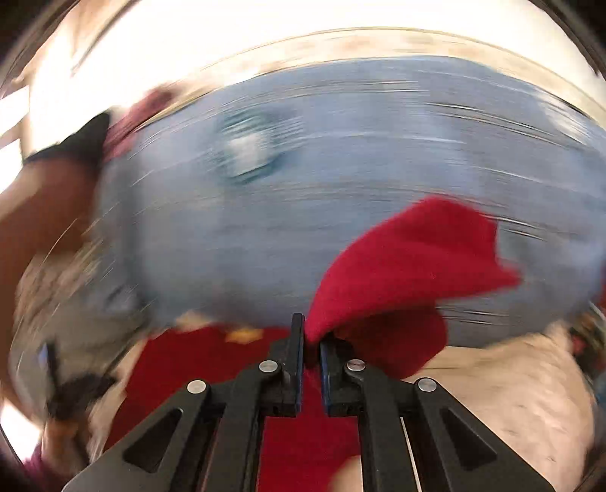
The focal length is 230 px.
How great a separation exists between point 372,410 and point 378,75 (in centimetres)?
37.0

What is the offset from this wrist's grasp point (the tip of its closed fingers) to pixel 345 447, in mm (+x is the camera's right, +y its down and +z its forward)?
(45, 184, 76)

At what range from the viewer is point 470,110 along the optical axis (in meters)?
0.214

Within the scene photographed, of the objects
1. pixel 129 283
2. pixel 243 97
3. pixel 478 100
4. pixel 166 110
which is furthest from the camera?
pixel 129 283

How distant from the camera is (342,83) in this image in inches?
10.33

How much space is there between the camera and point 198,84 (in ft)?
1.096

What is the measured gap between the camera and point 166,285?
16.55 inches

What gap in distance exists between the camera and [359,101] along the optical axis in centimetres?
26.2

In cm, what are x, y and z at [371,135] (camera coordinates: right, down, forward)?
(8.5, -16.2, 26.8)

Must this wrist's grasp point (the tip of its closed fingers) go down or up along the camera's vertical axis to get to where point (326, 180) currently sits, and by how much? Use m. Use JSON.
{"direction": "up", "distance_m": 0.141}

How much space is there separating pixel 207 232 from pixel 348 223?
22.9 cm

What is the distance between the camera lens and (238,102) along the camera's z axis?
308 millimetres

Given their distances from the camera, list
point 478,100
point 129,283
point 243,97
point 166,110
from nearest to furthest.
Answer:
1. point 478,100
2. point 243,97
3. point 166,110
4. point 129,283

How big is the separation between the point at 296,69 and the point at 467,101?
25.9cm

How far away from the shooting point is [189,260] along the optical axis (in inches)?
15.28

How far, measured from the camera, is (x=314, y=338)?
9.6 centimetres

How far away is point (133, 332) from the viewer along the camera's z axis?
0.431m

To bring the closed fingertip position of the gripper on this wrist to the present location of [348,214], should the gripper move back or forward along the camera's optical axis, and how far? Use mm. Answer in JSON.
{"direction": "forward", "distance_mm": 170}

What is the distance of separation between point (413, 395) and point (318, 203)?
27.4 centimetres

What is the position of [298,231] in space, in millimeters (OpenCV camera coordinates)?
(-11, -38, 323)

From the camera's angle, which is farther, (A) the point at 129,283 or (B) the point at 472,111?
(A) the point at 129,283

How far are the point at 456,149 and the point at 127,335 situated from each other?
2.378 feet

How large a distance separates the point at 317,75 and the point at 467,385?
49.9 centimetres

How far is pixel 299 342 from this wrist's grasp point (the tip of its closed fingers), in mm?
38

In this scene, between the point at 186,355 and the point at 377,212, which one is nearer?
the point at 377,212

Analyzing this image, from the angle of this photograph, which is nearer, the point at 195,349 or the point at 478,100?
the point at 478,100

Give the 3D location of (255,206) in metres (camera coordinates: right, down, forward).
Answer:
(-0.075, -0.077, 0.333)
